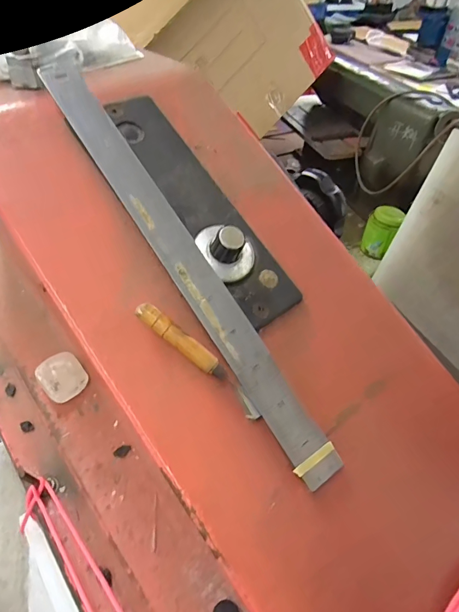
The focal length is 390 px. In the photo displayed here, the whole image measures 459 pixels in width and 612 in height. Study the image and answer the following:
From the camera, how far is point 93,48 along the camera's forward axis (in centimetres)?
33.5

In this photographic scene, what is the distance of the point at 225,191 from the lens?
0.958 feet

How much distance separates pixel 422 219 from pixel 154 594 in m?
0.73

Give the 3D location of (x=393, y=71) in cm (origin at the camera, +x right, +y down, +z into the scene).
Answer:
(95.0, -136.3, 224.9)

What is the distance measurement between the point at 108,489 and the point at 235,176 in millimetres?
264

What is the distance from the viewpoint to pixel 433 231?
0.71 m

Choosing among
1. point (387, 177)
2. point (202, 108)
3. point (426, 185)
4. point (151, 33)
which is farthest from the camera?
point (387, 177)

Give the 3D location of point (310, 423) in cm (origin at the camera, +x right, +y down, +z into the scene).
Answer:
(4.7, 6.9, 22.7)

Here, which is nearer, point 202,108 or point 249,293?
point 249,293

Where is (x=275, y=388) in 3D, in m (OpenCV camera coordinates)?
(0.027, 0.049, 0.229)

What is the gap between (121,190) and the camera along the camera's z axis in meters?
0.25

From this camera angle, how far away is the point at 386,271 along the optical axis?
2.680ft

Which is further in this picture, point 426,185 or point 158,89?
point 426,185

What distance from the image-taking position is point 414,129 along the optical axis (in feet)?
3.34

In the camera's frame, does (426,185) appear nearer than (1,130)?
No

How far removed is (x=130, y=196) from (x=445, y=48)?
9.077 feet

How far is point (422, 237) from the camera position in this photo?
2.415ft

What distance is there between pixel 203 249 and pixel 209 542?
165mm

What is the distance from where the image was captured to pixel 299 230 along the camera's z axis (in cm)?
29.4

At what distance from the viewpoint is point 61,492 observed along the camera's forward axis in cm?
32.2

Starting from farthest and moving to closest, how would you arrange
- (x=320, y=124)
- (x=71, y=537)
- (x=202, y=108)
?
(x=320, y=124) → (x=202, y=108) → (x=71, y=537)

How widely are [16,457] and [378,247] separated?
996mm

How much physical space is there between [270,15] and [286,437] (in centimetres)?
118.1
